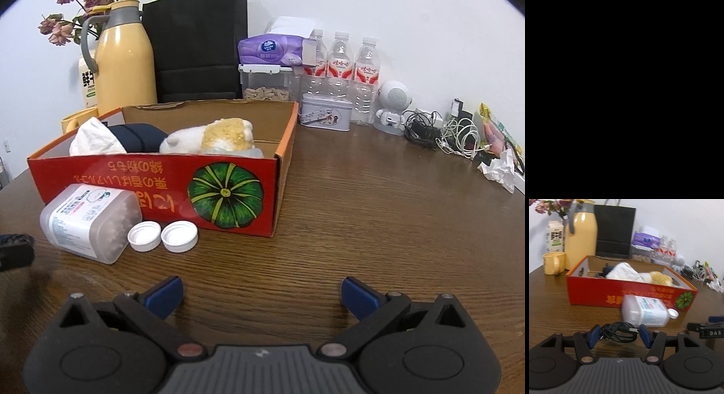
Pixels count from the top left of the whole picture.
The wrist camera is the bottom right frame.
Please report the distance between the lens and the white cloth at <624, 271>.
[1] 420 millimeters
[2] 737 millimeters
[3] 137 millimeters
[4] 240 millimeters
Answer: 4
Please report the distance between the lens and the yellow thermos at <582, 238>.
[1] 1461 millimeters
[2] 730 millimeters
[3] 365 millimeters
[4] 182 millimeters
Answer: 3
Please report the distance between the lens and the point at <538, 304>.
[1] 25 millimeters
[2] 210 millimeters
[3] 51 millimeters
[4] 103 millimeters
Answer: 2
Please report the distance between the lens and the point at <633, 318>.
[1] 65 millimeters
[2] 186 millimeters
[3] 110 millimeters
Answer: 2
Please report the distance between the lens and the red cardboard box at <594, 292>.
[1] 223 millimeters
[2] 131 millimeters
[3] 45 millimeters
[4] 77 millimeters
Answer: 1
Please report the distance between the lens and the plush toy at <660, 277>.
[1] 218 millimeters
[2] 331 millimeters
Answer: 2
